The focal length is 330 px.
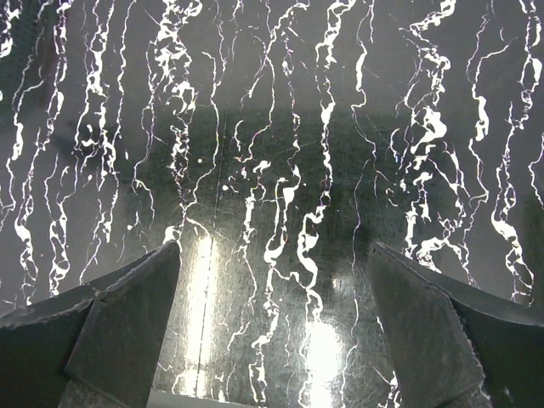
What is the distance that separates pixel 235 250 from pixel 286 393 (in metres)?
0.177

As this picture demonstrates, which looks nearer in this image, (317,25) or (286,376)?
(286,376)

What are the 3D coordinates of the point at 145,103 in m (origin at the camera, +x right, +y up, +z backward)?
(-0.173, 0.139, -0.442)

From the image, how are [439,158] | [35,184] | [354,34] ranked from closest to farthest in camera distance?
[439,158] < [354,34] < [35,184]

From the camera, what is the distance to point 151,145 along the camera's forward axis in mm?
435

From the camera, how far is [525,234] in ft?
1.195

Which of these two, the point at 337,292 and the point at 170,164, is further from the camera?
the point at 170,164

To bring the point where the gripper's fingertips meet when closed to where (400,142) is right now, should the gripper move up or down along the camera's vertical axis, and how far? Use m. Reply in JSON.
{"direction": "up", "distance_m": 0.096}

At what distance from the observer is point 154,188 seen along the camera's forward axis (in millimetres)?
430

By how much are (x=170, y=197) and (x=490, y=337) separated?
0.403 m

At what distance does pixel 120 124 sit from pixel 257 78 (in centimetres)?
19.5

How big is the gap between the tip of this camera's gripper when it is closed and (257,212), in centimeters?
26.0

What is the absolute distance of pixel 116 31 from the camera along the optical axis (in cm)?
45.8

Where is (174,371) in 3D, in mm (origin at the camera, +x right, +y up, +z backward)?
(-123, -201, -405)

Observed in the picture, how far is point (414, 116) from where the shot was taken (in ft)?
1.286

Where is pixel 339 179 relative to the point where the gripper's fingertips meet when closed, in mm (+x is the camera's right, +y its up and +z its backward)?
(78, 53, -248)

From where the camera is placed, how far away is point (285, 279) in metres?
0.396

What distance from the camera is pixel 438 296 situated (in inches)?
3.41

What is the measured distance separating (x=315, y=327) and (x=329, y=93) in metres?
0.281

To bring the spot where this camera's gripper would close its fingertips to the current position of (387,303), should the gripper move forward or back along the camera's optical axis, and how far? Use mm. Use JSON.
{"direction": "back", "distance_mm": 23}

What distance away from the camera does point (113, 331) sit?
0.295 feet

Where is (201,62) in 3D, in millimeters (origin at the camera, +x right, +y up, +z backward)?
(-98, 191, -436)

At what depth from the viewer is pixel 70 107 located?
457 mm

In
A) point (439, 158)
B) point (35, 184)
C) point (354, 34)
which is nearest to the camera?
point (439, 158)

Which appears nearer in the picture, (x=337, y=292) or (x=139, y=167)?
(x=337, y=292)

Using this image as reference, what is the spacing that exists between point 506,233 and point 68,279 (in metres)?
0.539

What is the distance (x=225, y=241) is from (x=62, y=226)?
0.228 m
